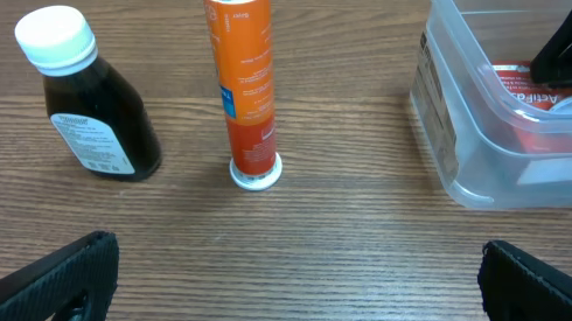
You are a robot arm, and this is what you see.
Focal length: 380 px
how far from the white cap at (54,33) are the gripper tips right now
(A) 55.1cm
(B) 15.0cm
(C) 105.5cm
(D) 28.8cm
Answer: (B)
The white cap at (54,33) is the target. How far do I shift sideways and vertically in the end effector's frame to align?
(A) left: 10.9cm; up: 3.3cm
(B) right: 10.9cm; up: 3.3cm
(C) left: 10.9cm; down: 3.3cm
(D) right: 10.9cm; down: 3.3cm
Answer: (A)
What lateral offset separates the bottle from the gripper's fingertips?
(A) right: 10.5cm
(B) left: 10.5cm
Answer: (B)
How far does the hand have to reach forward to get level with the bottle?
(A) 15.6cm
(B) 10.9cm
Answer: (B)
